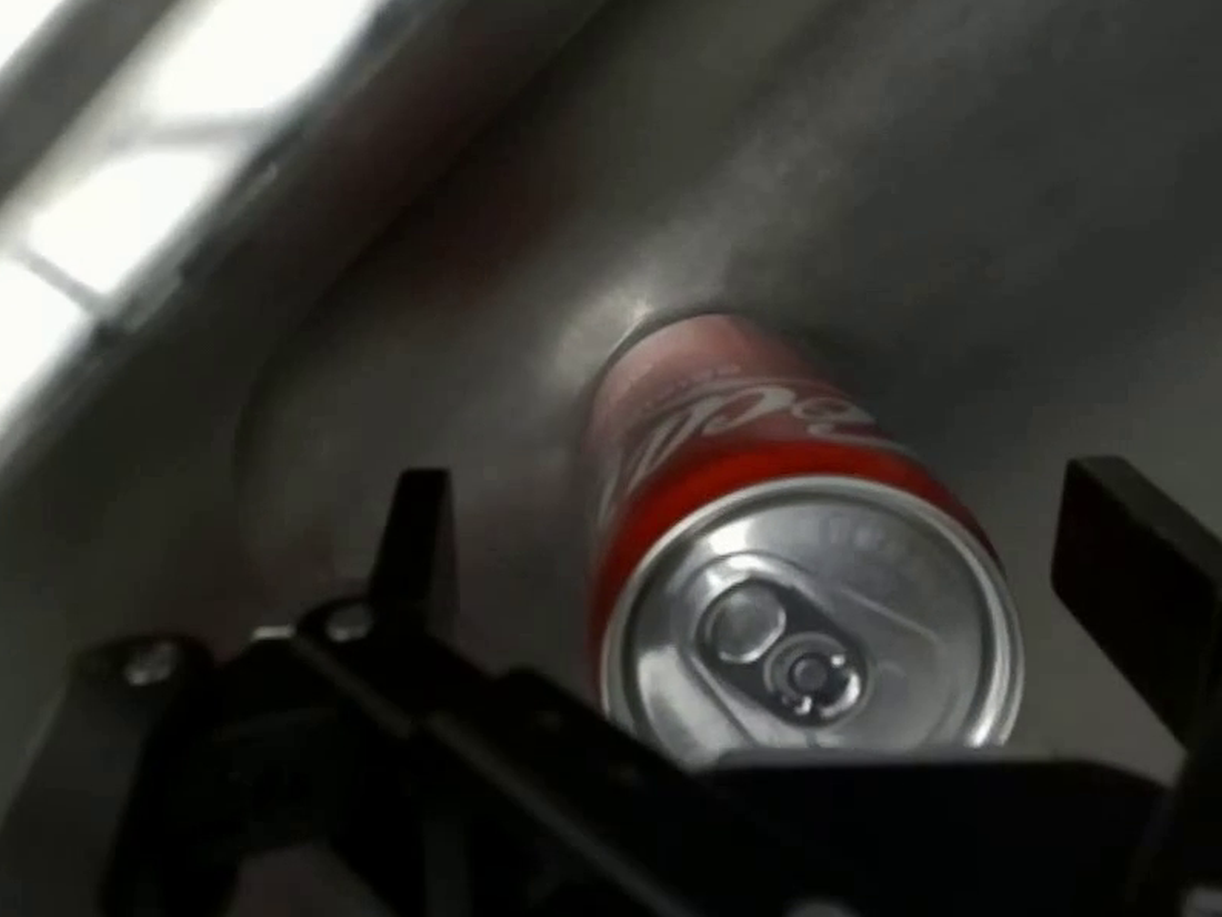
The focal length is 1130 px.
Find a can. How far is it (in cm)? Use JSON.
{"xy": [804, 623], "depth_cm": 14.5}
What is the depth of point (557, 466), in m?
0.249
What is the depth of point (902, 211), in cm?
23.5
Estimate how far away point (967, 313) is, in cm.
24.0
